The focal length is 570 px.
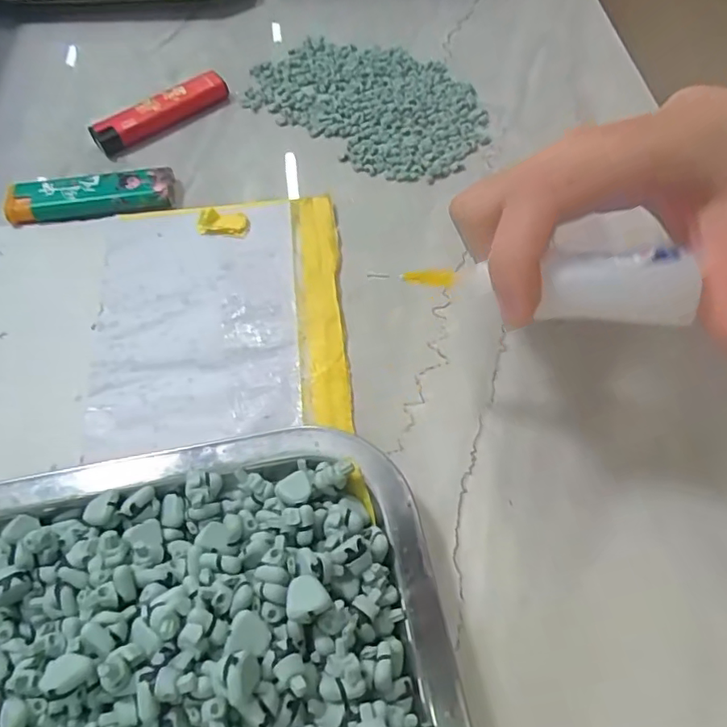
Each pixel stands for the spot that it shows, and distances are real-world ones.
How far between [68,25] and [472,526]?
404 mm

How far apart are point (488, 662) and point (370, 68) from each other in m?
0.32

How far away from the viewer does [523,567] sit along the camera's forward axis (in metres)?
0.21

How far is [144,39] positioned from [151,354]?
250mm

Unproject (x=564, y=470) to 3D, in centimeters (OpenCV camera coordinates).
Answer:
(7.9, 4.2, 22.2)

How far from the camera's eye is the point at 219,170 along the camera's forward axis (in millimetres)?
306

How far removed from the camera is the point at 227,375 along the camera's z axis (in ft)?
0.79

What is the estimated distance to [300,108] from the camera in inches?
12.79

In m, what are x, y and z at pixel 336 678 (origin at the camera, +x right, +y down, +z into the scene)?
(-0.008, 0.088, 0.158)

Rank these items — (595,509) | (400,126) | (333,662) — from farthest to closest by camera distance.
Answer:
(400,126) → (595,509) → (333,662)

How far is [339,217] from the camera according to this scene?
28.7cm

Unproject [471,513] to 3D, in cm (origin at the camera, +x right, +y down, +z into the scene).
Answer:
(4.1, 5.7, 21.6)

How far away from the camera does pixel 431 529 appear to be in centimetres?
21.4

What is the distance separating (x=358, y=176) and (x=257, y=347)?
11.6 centimetres

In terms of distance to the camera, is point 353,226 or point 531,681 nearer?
point 531,681

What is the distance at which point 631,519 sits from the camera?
21.3 cm

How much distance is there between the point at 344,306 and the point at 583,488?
127mm

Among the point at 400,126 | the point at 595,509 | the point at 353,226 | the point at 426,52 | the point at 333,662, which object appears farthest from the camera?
the point at 426,52

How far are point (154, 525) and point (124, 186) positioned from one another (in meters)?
0.18

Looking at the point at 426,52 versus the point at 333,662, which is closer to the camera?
the point at 333,662

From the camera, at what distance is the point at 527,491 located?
0.22 meters

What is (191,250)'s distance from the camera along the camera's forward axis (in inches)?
10.72
